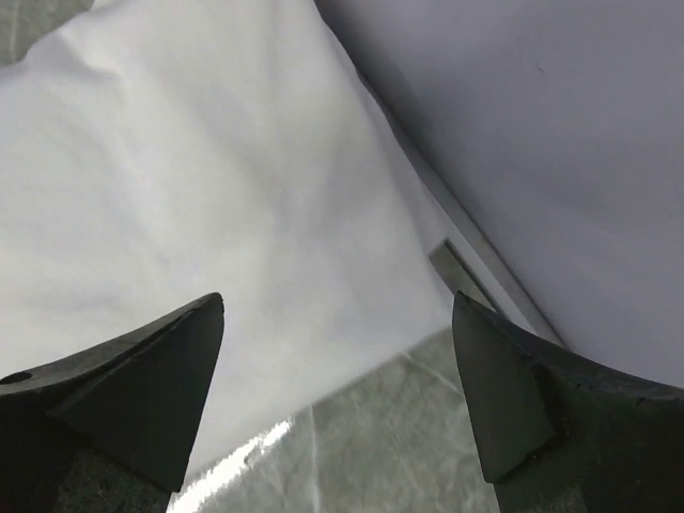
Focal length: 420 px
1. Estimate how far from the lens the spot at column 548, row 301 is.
approx. 232 mm
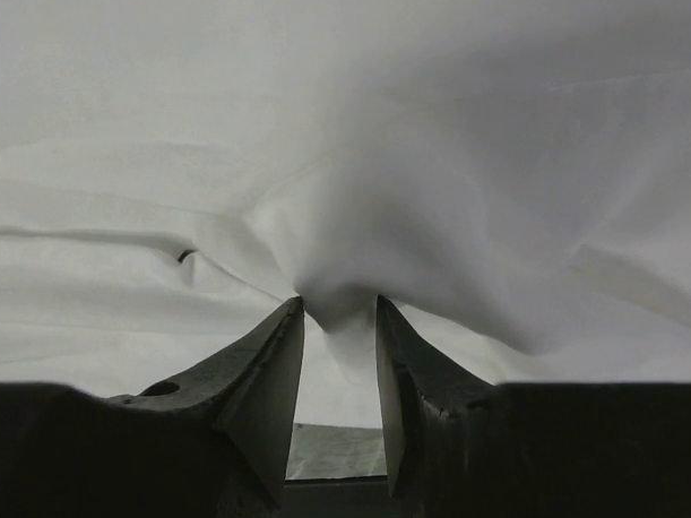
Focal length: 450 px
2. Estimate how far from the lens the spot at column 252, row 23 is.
approx. 116 mm
